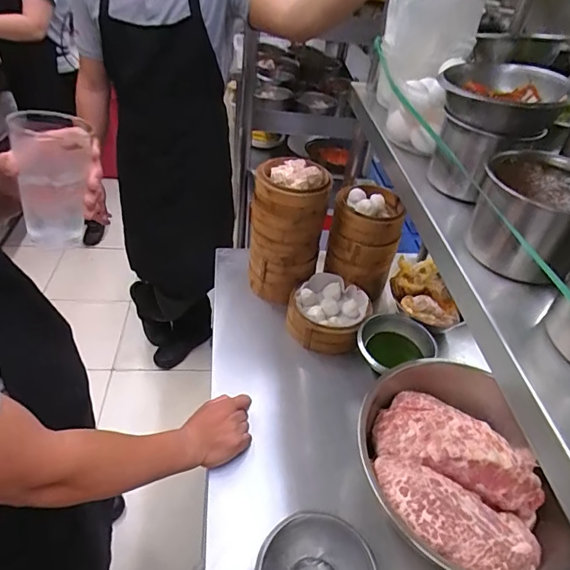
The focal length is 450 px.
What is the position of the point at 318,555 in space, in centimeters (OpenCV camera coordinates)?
(4.5, 36.2, 59.9)

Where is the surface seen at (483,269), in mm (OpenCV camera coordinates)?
(214, -17, 484)

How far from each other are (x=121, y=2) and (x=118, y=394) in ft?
4.655

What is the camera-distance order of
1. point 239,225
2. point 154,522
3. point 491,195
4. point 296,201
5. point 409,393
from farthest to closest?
point 239,225
point 154,522
point 296,201
point 409,393
point 491,195

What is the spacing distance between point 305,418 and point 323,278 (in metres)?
0.292

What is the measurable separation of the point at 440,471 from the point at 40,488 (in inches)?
19.67

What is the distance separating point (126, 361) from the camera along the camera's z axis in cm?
197.1

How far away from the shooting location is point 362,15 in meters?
1.622

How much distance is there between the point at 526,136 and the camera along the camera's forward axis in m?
0.493

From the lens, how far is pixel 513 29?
79.6 centimetres

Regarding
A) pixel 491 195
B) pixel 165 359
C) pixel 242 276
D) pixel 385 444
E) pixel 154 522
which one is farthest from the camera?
pixel 165 359

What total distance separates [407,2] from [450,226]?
34.1cm

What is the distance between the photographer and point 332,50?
79.81 inches

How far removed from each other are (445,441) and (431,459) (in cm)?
3.2

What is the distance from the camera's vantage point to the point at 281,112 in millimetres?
1669

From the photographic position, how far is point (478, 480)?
62.2 cm

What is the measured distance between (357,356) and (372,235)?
0.243 m

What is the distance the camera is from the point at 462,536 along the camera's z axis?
0.546m

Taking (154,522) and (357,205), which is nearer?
(357,205)

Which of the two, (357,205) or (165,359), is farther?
(165,359)

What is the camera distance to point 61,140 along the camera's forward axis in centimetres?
51.6

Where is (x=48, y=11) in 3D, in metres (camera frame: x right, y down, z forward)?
(-0.852, -0.986, 1.612)

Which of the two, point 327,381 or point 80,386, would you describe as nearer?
point 80,386
